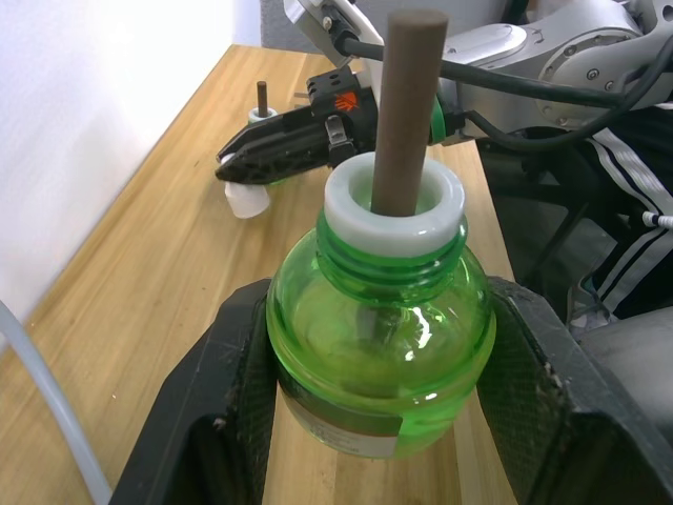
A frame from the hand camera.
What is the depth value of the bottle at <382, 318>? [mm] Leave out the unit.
67
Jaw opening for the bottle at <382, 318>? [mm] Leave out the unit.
42
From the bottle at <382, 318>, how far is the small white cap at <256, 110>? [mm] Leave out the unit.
281
